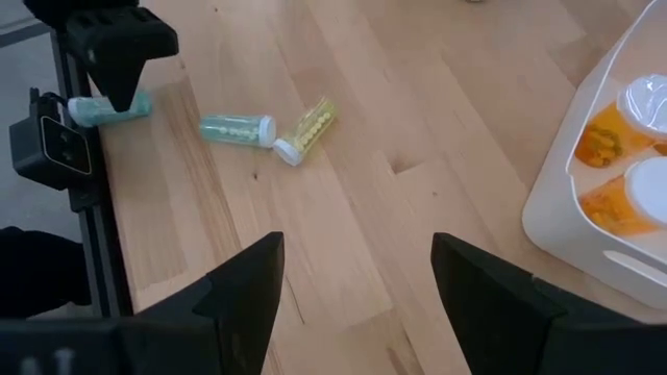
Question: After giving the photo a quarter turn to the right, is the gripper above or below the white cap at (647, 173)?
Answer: above

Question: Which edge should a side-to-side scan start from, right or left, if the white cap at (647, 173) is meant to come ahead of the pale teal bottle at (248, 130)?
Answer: right

